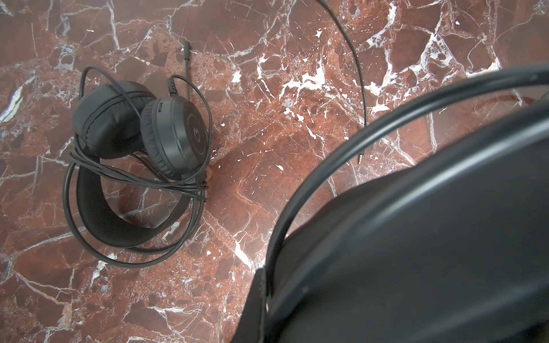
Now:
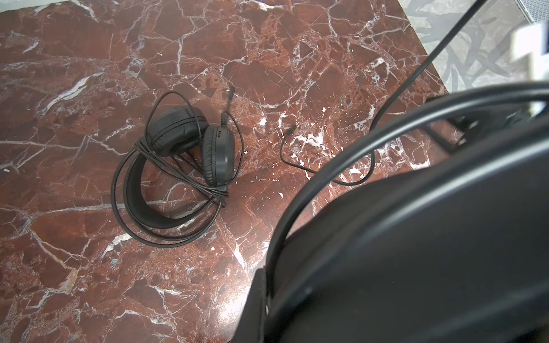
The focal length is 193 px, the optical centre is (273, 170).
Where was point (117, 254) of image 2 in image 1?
[105, 280]
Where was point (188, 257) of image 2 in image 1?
[182, 268]
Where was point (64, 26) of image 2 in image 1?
out of view
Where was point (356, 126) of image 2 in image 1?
[372, 43]
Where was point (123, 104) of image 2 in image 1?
[66, 108]
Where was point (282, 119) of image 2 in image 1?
[262, 66]
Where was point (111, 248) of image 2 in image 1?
[97, 274]
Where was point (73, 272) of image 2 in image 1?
[67, 307]
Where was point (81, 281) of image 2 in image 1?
[77, 315]
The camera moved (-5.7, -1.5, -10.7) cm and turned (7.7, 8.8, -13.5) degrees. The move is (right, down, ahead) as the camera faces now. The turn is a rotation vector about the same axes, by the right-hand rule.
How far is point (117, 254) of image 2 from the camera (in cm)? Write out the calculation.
In image 1: (105, 280)
Lens distortion: small, but non-square pixels can throw off triangulation
Estimated depth ~ 33.6 cm
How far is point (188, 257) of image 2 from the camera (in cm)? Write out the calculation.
In image 1: (182, 268)
Lens distortion: small, but non-square pixels can throw off triangulation
Estimated depth ~ 35.7 cm
